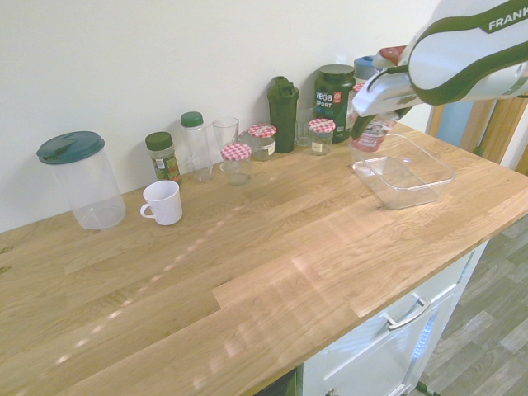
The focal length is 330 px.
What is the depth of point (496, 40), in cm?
34.7
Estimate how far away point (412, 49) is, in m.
0.540
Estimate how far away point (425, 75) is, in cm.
41.7
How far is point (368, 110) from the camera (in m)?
0.580
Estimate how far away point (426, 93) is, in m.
0.434
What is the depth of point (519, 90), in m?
0.430
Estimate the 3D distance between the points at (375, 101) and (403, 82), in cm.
5.1
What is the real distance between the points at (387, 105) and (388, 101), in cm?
1.4
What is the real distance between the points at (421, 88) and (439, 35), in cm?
6.5
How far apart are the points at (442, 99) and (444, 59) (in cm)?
5.0
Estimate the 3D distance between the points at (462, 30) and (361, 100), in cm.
21.8
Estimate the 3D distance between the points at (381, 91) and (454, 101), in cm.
15.2
